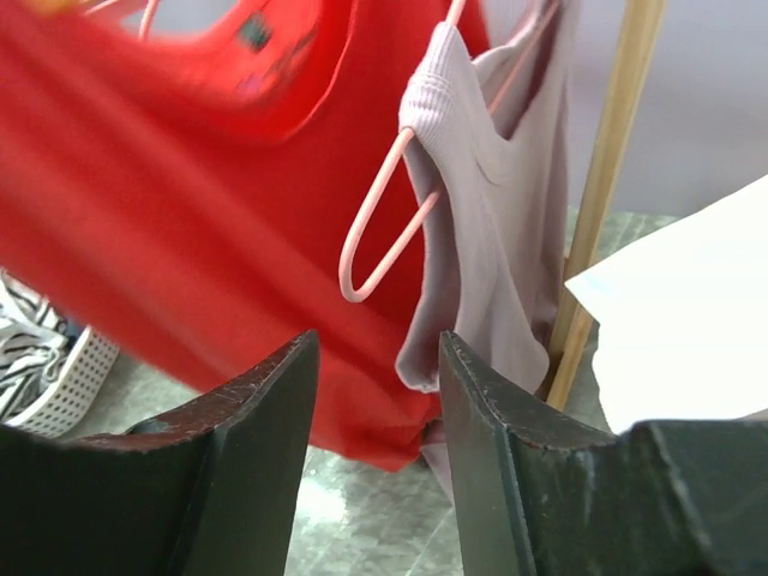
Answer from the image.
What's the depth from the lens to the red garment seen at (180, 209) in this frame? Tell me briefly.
It's about 24.4 centimeters away.
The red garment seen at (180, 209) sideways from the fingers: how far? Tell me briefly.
10.6 centimeters to the left, roughly.
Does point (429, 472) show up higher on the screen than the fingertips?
No.
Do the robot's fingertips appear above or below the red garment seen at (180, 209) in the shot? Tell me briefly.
The robot's fingertips appear below the red garment seen at (180, 209) in the shot.
